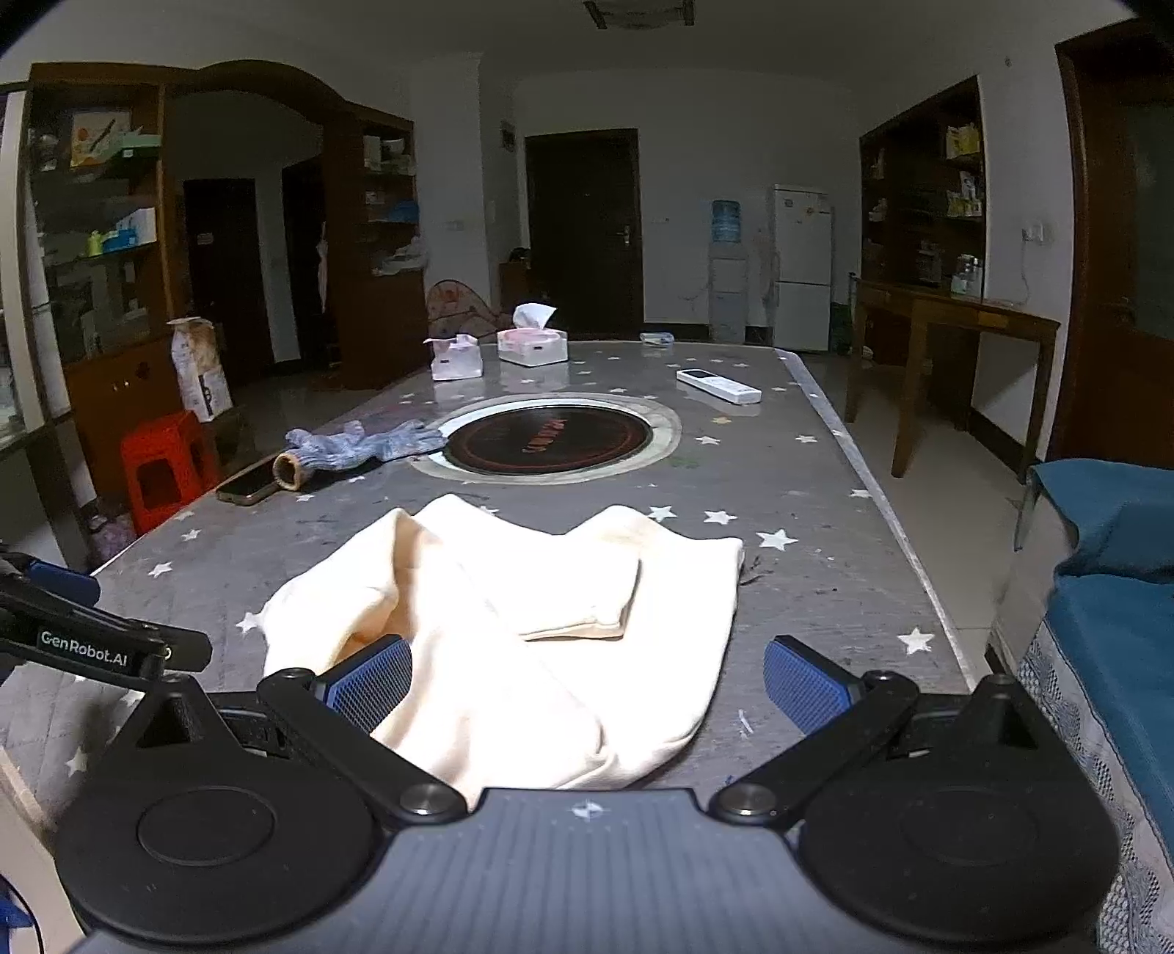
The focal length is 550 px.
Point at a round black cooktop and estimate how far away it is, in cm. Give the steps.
Location: (564, 439)
Endpoints: (446, 444), (652, 435)
Span in pixels = √((652 − 446)² + (444 − 435)²) = 206 px
Actual span ≈ 23.6 cm
Distance from the camera = focal length × actual span ÷ span in pixels = 550 × 23.6 ÷ 206 = 63.0 cm
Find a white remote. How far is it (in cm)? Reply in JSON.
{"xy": [715, 385], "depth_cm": 72.8}
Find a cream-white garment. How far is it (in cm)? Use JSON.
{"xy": [499, 710], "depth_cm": 21.5}
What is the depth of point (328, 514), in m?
0.454
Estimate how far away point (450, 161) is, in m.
3.605
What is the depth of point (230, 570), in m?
0.371
